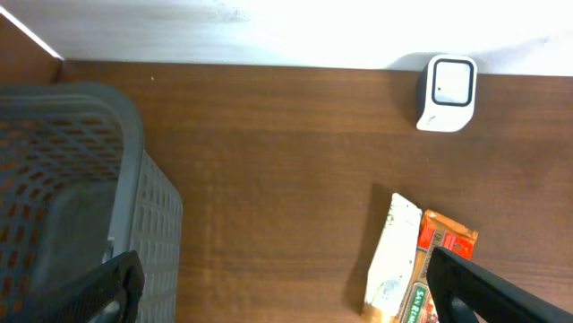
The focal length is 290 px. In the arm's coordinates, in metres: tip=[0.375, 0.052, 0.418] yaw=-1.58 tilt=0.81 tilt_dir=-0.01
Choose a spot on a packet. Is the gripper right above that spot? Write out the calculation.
Packet: pixel (390, 269)
Going straight down, the gripper lands at: (285, 268)
Error right in the picture ≈ 0.170 m
Error up in the picture ≈ -0.001 m
Picture right, in the arm's axes = (cos(yaw), sin(yaw)) = (cos(-1.58), sin(-1.58)) = (-0.009, -1.000)
Picture up, in the arm's axes = (-sin(yaw), cos(yaw)) = (1.000, -0.009)
Move = error right × picture right + error up × picture up = 0.170 × (-0.009, -1.000) + (-0.001) × (1.000, -0.009) = (-0.003, -0.170) m
Goal = tip + move = (0.375, 0.052) + (-0.003, -0.170) = (0.372, -0.118) m
Length of the move = √((-0.003)² + (-0.170)²) = 0.170 m
Lined up (within 0.02 m)? 0.170 ≥ 0.02, so no
